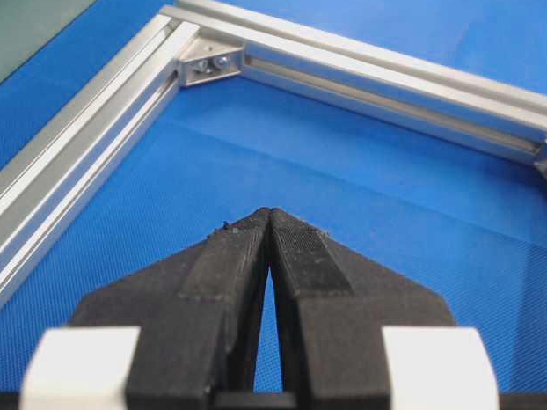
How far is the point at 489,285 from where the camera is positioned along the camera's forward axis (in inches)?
10.35

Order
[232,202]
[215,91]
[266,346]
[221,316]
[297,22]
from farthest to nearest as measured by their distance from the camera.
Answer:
[297,22] > [215,91] > [232,202] > [266,346] > [221,316]

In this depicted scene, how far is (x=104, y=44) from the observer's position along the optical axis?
0.355m

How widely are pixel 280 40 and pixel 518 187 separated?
15.1 cm

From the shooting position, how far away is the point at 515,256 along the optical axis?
0.274 m

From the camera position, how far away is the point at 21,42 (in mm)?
335

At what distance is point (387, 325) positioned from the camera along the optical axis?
0.238ft

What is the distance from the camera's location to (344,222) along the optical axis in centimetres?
28.0

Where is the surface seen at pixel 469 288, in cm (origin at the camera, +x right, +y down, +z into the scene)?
(9.1, 3.9, 26.1)

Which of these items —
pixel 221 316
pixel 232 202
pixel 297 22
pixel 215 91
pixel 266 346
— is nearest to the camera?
pixel 221 316

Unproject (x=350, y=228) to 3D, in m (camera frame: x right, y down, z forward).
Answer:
(0.038, 0.012, 0.278)

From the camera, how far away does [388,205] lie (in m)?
0.289

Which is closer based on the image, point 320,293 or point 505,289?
point 320,293

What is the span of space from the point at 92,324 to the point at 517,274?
0.241 m

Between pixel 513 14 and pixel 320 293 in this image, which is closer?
pixel 320 293

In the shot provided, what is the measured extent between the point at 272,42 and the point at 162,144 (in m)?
0.082

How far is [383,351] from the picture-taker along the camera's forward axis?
0.225ft

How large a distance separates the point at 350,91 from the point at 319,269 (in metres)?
0.237

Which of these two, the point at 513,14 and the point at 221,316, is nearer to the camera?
the point at 221,316

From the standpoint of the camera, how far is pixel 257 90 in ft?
1.100

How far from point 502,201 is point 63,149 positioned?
222 millimetres

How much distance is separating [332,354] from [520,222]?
0.818 feet

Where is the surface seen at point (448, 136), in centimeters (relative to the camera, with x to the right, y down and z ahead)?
(9.8, -3.8, 31.4)
